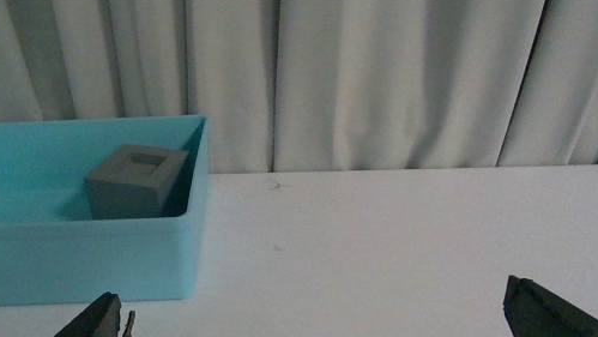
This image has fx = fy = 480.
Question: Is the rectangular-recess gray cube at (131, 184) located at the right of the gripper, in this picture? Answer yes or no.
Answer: no

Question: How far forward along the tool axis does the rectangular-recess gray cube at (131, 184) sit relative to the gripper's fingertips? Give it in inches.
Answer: 14.1 in from the fingertips.

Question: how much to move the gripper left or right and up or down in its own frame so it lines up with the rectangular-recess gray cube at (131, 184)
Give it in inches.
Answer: Shift 5.5 in left and 6.9 in down.

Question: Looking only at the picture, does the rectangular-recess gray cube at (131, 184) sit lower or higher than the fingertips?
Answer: In the picture, the rectangular-recess gray cube at (131, 184) appears higher than the fingertips.

